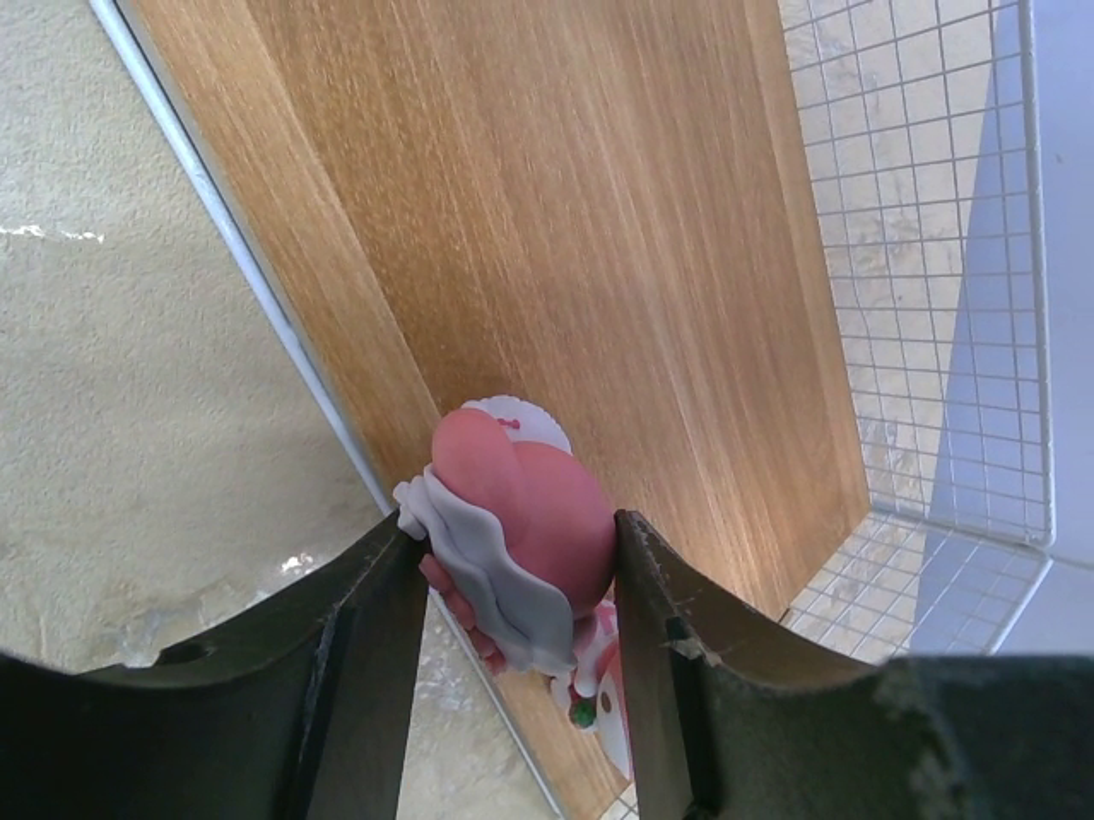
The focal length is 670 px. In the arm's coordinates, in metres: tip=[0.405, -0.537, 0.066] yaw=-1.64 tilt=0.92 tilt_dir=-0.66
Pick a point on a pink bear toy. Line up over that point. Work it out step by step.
Pink bear toy: pixel (518, 521)
Going straight down, the gripper lands at: (521, 525)
Offset right in the image ~ -0.012 m
Offset up in the image ~ 0.006 m
Image right, in the arm's axes = (cos(yaw), sin(yaw)) = (cos(-1.64), sin(-1.64)) = (-0.069, -0.998)
Image up, in the arm's axes = (-sin(yaw), cos(yaw)) = (0.998, -0.069)
Move = offset right * image right + offset up * image up = -0.012 * (-0.069, -0.998) + 0.006 * (0.998, -0.069) = (0.007, 0.012) m
Target = tip + move = (0.405, -0.537) + (0.007, 0.012) = (0.412, -0.525) m
Length of the move = sqrt(0.007**2 + 0.012**2) = 0.014 m
Already lined up (within 0.02 m)? 0.014 < 0.02, so yes
